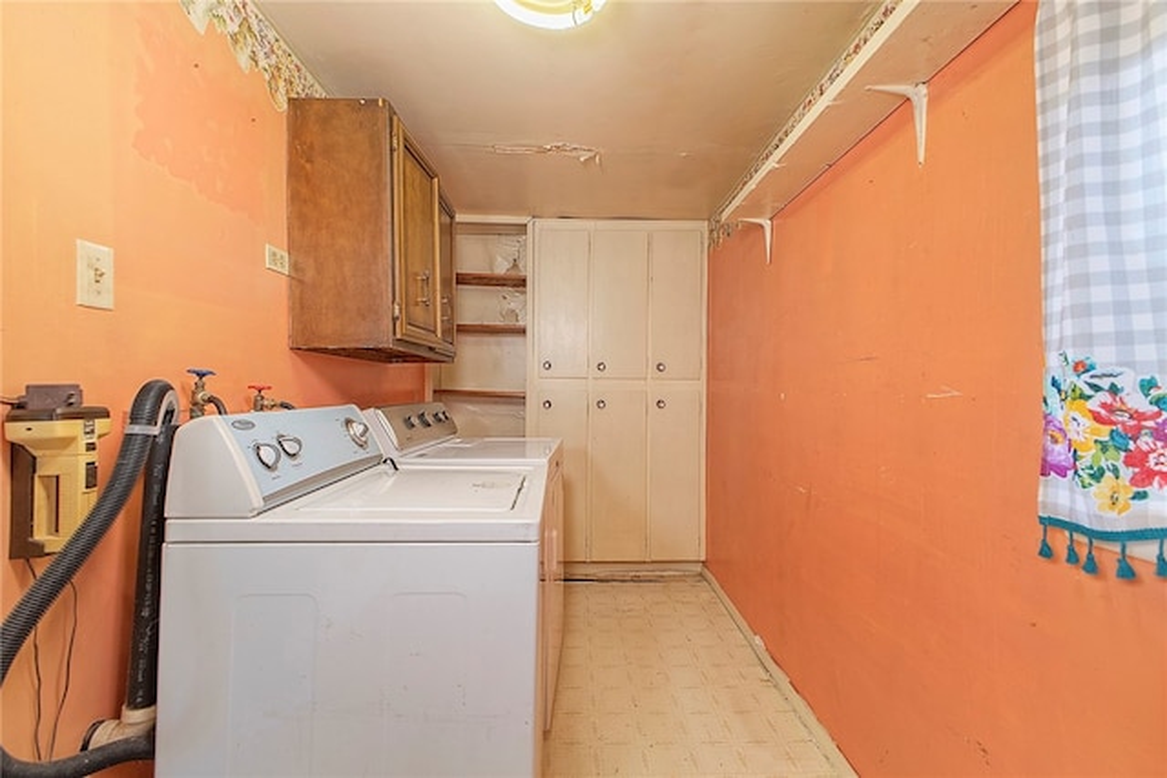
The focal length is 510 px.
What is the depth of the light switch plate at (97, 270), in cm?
90.4
